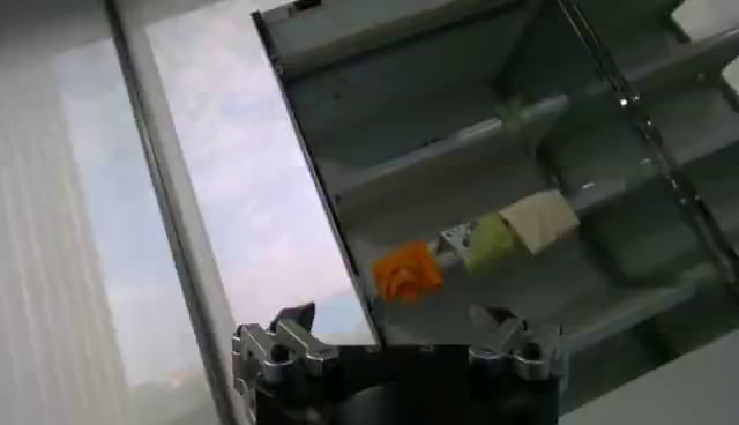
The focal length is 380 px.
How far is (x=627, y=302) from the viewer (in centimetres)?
120.1

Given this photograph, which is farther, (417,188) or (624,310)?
(417,188)

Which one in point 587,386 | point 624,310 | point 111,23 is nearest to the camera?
point 624,310

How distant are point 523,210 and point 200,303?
1.370 m

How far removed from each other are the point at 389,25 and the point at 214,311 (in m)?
1.342

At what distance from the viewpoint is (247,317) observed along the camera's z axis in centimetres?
164.1

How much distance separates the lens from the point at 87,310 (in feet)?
5.445

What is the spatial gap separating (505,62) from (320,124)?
828mm

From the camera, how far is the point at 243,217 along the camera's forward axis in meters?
1.738

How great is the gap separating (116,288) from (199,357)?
19.48 inches

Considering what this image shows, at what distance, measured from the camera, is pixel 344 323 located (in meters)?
1.611

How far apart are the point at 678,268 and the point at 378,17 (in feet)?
4.133

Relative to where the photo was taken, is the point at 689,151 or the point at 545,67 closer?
the point at 689,151

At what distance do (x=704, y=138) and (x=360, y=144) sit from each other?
1457 mm

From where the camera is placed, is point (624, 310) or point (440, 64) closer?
point (624, 310)

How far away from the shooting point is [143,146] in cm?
182.7

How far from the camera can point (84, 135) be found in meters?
1.842

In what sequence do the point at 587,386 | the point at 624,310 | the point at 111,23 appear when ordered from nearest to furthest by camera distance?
the point at 624,310
the point at 587,386
the point at 111,23

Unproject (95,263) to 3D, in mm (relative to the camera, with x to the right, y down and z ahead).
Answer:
(-1244, 210, 1704)

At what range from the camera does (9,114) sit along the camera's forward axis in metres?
1.857

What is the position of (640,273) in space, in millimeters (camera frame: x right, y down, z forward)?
(997, 206, 1397)

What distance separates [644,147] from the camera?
112.2 centimetres

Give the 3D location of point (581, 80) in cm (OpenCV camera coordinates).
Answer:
(69.9, -45.5, 125.6)
